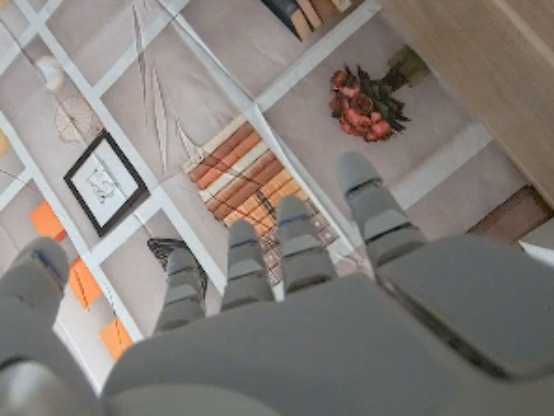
The real-world distance between the surface at 383,64 and the surface at 500,58 is approximately 13 cm.
Of the surface at 278,168 and the surface at 500,58, the one in front from the camera's view is the surface at 500,58.
Looking through the camera, the surface at 97,114 is about 55 cm away.
